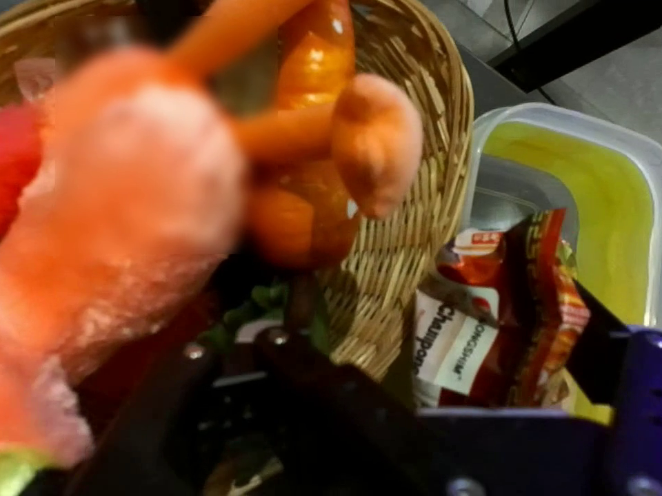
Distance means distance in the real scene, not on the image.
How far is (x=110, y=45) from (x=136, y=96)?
0.050 metres

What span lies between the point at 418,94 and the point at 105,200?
12.6 centimetres

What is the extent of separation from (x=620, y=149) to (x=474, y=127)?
0.254ft

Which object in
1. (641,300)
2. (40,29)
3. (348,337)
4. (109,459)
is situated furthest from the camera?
(641,300)

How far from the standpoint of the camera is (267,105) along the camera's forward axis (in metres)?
0.169

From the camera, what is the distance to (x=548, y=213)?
0.159m

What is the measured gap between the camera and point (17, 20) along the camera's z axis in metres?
0.162

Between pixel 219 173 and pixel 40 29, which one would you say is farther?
pixel 40 29

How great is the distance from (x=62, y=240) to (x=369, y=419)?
90 millimetres

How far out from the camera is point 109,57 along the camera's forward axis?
0.516ft

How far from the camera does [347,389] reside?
93 millimetres

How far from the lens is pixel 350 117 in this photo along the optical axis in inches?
4.60

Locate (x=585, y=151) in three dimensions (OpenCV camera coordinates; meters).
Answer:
(0.121, -0.046, 0.239)

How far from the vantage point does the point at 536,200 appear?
0.937ft

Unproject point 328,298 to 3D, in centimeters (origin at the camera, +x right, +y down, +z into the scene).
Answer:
(-0.1, 2.3, 22.5)

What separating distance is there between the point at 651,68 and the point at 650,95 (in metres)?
0.082

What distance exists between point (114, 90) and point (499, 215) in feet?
0.679

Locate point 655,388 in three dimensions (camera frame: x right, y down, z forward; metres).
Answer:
(0.061, 0.026, 0.093)

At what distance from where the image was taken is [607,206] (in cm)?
25.9

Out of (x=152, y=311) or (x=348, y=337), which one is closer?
(x=152, y=311)

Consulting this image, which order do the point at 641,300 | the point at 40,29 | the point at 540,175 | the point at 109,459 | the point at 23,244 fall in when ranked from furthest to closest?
1. the point at 540,175
2. the point at 641,300
3. the point at 40,29
4. the point at 23,244
5. the point at 109,459

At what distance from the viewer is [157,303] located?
0.138 m

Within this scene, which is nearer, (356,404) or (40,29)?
(356,404)
